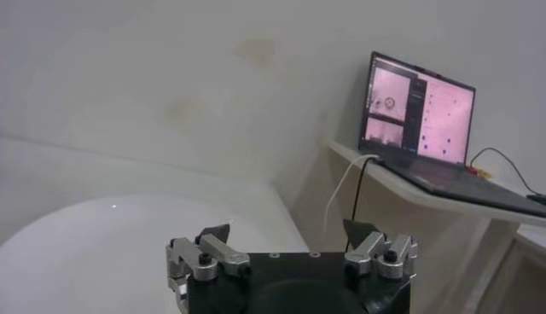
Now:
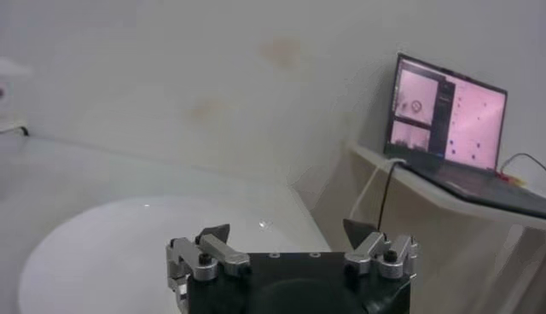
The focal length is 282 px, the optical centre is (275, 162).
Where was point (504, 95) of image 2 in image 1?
[472, 92]
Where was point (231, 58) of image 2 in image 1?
[204, 55]
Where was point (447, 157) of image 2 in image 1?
[419, 152]
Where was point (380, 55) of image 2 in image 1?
[355, 52]
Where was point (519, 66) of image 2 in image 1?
[485, 64]
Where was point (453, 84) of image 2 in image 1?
[425, 82]
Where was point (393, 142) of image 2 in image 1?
[368, 138]
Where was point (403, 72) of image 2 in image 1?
[377, 69]
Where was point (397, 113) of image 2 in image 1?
[371, 110]
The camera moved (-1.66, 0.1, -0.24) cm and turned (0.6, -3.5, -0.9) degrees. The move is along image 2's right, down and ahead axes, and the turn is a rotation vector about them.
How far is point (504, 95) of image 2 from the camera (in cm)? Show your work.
Match in image 1: (472, 92)
Lens distortion: small
With the camera's turn undone = (472, 92) rotated by (-0.6, 3.5, 0.9) degrees = (499, 95)
Shift in x = 499 - 504 = -5 px, too small to triangulate
Depth ≈ 78.7 cm
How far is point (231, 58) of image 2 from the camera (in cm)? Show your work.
Match in image 1: (204, 55)
Lens distortion: small
With the camera's turn undone = (204, 55) rotated by (-0.6, 3.5, 0.9) degrees = (224, 59)
Shift in x = 224 - 231 = -7 px, too small to triangulate
Depth ≈ 65.5 cm
